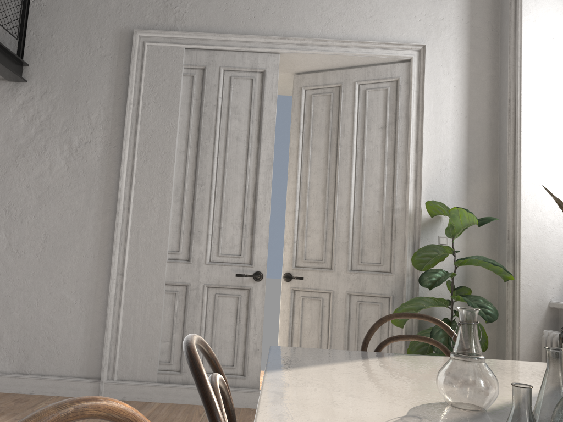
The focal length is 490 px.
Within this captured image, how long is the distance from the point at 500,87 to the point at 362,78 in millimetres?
1102

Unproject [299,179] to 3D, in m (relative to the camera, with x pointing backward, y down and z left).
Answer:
(-4.27, -0.31, -0.16)

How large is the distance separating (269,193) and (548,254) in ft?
6.81

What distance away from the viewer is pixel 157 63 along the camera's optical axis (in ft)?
13.1

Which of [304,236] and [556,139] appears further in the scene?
[304,236]

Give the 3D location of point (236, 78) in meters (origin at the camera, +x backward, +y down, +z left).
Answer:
(-4.02, -1.13, 0.37)

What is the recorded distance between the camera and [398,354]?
1.77 meters

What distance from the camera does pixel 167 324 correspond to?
3.81m

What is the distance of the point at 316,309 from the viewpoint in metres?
4.07

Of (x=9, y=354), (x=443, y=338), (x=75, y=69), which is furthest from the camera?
(x=75, y=69)

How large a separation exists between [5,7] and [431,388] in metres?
4.45

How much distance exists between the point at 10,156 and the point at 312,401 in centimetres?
374

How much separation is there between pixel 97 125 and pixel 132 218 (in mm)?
822

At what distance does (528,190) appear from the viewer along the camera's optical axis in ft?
11.4

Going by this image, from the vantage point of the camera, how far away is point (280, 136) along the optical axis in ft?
144

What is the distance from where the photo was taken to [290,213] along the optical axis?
4.25 m

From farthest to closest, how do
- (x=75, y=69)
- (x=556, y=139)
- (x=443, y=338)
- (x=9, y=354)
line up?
(x=75, y=69)
(x=9, y=354)
(x=556, y=139)
(x=443, y=338)

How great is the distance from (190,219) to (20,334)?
62.0 inches

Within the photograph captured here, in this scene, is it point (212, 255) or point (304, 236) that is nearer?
point (212, 255)

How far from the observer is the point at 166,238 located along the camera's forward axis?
384 cm

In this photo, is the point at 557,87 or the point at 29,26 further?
the point at 29,26

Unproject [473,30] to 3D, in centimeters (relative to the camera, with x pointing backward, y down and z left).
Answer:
(-400, -152, -157)

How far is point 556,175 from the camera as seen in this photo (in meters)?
3.49
